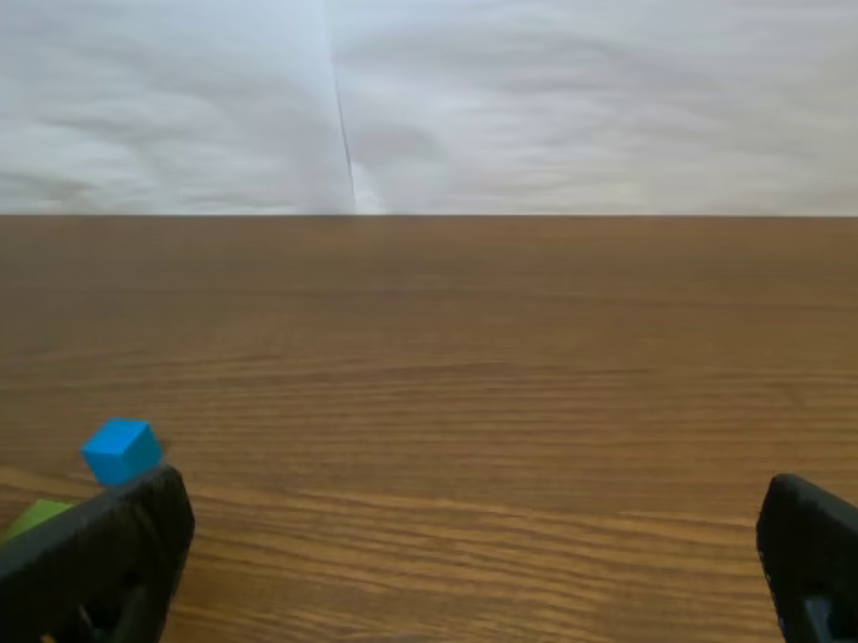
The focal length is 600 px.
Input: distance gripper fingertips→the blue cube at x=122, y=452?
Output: Distance is 30.6 cm.
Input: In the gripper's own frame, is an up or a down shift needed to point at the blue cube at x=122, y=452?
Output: It's down in the gripper's frame.
